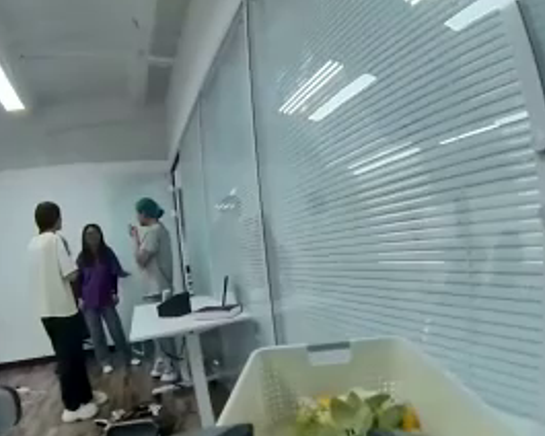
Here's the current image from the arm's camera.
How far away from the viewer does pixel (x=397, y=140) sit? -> 0.65 m, roughly.
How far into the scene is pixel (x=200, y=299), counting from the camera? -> It's about 2.25 m away.
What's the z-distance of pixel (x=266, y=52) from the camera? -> Close to 1.28 m.
